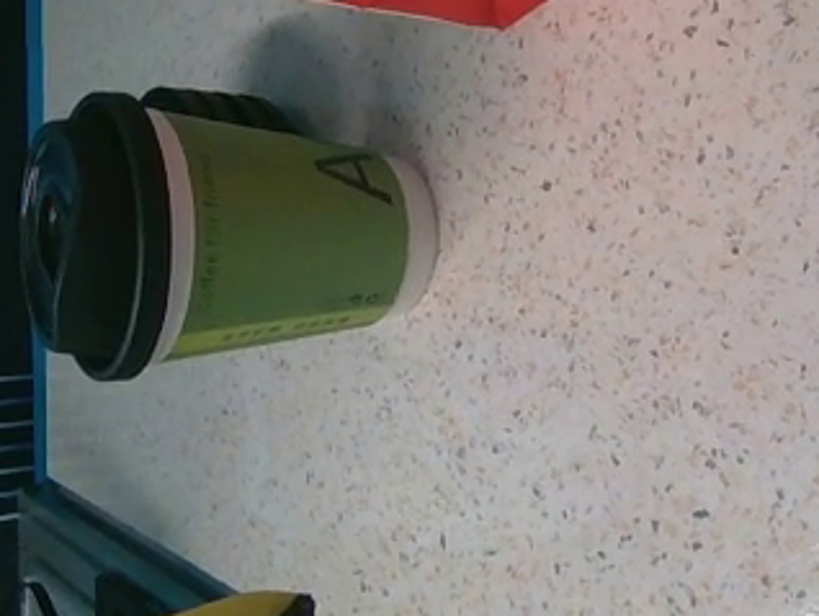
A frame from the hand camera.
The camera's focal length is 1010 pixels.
Input: After a top-bottom mirror of this image, would the dark green white-rimmed cup sit in the right or left half?
Output: Left.
Input: If arms enter from the left and right edges of the photo and the nearer arm always does the grasp, should the left arm take the black lid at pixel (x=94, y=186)?
Output: Yes.
Input: After a vertical flip (top swapped with bottom), which half of the image would the dark green white-rimmed cup be in, left or right?
Output: Left.
